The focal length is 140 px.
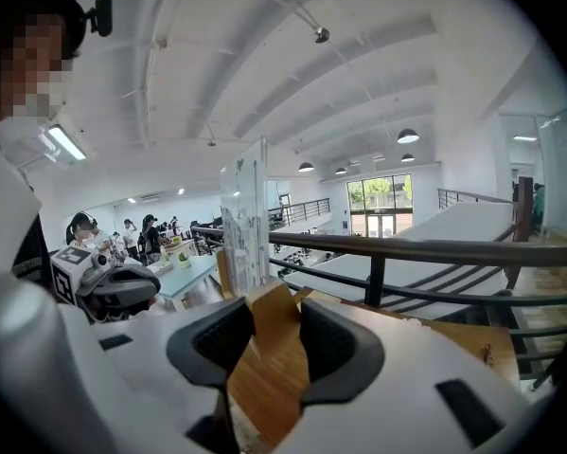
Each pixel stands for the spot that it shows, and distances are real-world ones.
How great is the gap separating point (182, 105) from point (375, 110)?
494.7 centimetres

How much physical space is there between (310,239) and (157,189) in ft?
14.264

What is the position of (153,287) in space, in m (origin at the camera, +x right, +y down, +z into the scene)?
(-0.177, 0.084, 0.146)

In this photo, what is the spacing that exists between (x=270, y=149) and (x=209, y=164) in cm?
232.2

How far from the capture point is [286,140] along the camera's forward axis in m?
4.623

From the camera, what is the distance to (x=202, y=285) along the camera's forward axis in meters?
2.347

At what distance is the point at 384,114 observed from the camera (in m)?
3.162

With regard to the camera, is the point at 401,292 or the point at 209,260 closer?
the point at 401,292

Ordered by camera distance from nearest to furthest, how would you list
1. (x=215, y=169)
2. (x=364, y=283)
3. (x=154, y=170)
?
1. (x=364, y=283)
2. (x=154, y=170)
3. (x=215, y=169)

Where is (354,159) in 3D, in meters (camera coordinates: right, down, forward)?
(3.068, -2.884, 5.487)

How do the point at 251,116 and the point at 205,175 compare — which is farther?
the point at 205,175

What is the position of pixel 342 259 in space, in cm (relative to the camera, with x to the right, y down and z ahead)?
(99.6, 54.6, 231.0)

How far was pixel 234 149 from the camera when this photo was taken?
4.188m

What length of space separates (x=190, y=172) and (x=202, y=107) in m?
1.862

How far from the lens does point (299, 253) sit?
280.55 inches

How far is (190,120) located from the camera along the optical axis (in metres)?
2.582

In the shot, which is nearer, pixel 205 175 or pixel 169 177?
pixel 169 177

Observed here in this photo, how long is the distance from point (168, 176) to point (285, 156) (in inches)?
165.76

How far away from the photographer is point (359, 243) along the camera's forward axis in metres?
0.575

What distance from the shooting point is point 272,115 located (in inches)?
132.01

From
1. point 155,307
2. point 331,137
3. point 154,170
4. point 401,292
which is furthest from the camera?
point 331,137

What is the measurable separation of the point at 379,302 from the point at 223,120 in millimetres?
4610

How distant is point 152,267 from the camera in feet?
4.097
